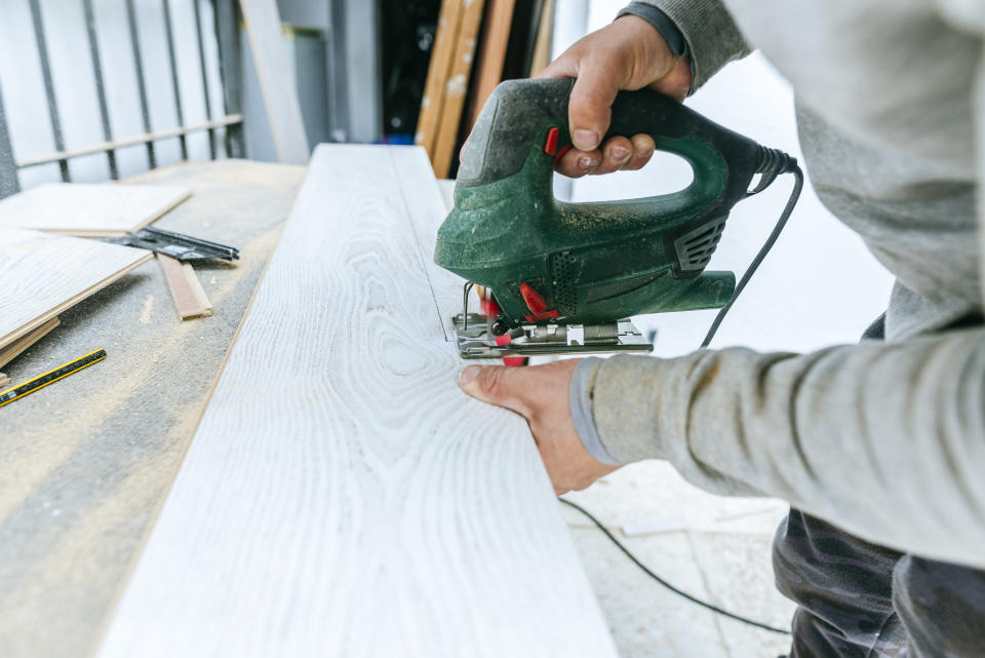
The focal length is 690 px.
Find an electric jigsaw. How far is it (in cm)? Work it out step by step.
Location: (591, 242)
Edge pixels: (443, 267), (797, 168)
Apparent size = sqrt((797 - 443)**2 + (267 - 168)**2) = 368 px
Physical size ~ 24.5 cm
Depth = focal length * physical size / apparent size = 690 * 24.5 / 368 = 45.9 cm
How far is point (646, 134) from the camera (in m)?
0.46
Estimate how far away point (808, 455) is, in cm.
27.0
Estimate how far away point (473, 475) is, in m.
0.33
